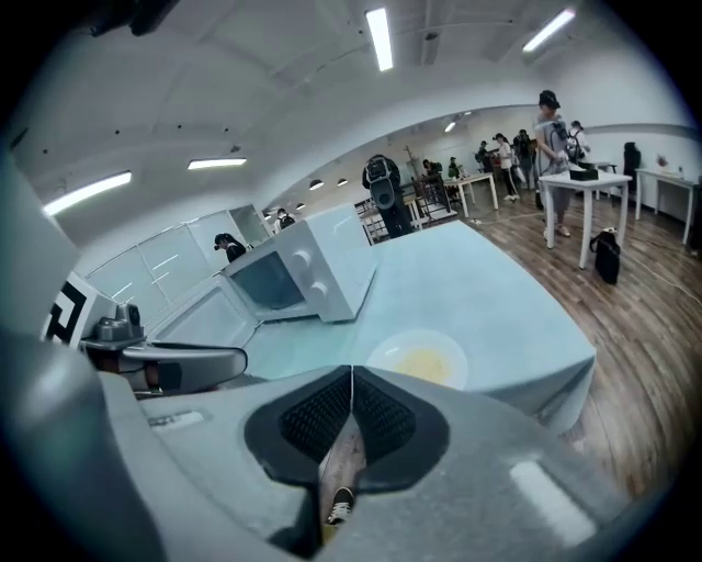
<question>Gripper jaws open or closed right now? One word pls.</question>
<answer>Closed</answer>
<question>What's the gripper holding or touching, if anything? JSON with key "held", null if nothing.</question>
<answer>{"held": null}</answer>
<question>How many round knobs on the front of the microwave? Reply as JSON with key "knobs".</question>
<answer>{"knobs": 2}</answer>
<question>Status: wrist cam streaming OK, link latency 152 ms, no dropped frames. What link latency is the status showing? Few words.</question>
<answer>152 ms</answer>
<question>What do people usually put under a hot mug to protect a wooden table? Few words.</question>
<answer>A coaster</answer>
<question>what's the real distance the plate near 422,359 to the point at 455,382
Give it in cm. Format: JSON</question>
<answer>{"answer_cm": 5.9}</answer>
